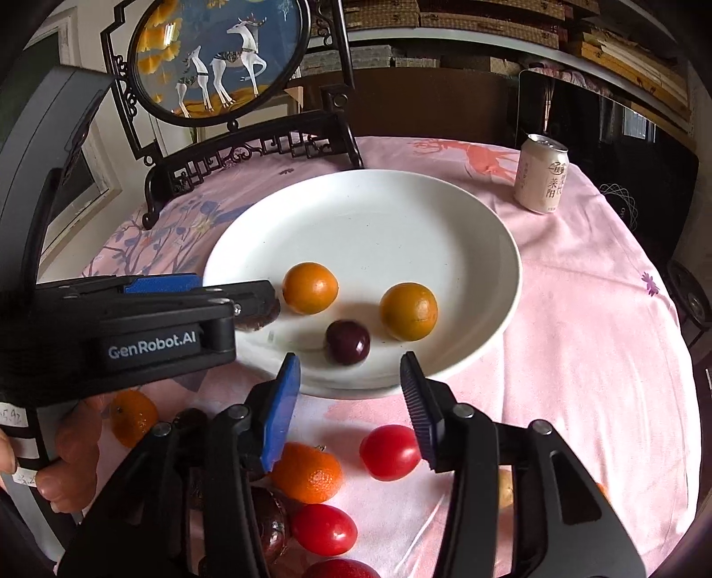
the dark cherry located at (348, 343) range from camera (m) = 0.156
depth of the pink-clothed counter located at (579, 334) (m) = 0.159
camera proximity the spot at (391, 387) vs the spot at (140, 172) = spot at (391, 387)
